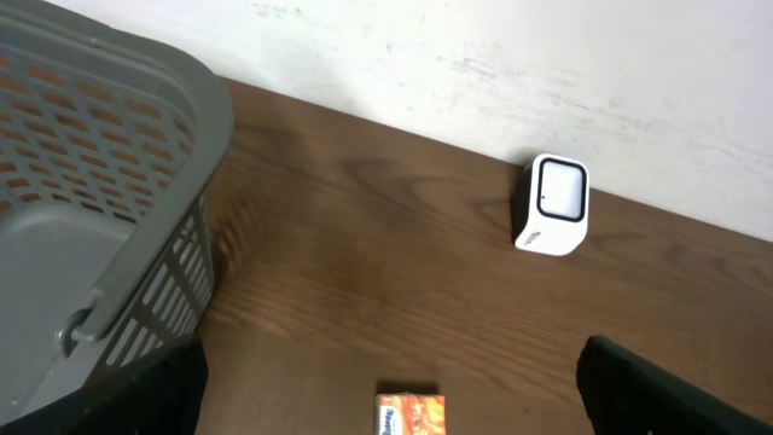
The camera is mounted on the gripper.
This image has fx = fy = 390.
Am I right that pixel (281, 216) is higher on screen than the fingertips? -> Yes.
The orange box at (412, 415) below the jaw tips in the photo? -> Yes.
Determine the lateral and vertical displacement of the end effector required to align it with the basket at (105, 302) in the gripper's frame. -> Left by 12.9 cm and down by 4.1 cm.
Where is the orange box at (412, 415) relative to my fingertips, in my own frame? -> Right by 2.4 cm, down by 28.7 cm and forward by 20.2 cm.
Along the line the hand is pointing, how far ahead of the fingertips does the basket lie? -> 7.2 cm.
